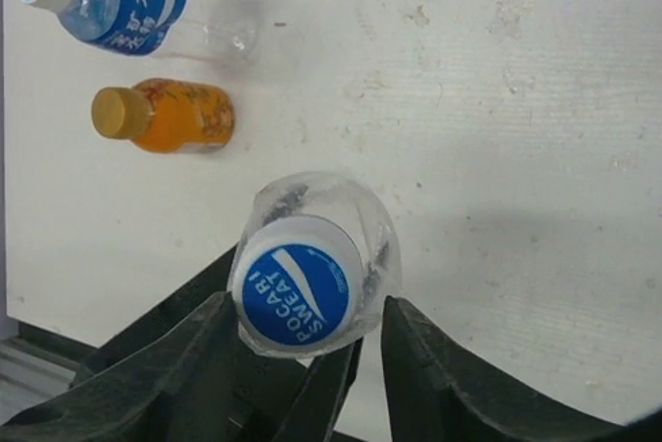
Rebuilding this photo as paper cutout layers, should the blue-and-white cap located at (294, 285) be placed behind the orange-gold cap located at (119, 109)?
No
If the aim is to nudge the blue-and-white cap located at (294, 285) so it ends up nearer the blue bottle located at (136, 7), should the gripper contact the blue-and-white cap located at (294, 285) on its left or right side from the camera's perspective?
Right
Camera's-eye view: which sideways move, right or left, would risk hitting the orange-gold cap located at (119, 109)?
Left
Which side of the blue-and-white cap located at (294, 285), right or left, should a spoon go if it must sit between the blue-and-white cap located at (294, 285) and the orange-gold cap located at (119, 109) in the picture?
Left
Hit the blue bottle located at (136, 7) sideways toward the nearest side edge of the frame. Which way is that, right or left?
Left
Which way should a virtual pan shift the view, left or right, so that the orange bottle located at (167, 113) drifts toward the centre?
Left
